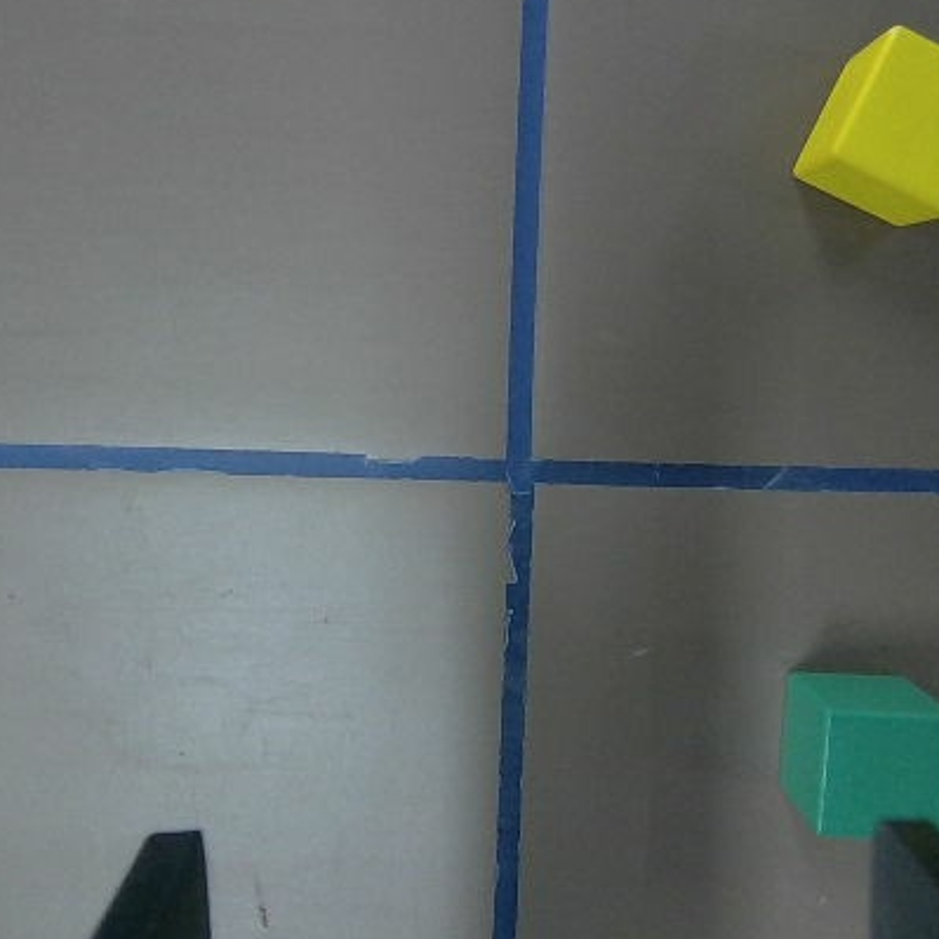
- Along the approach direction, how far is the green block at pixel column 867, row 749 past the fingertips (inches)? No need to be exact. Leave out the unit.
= 9
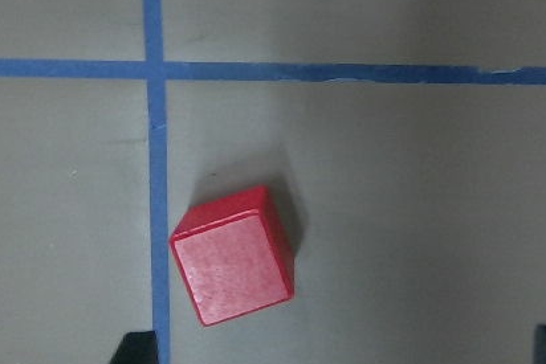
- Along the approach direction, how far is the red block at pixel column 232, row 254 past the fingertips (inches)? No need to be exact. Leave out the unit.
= 5
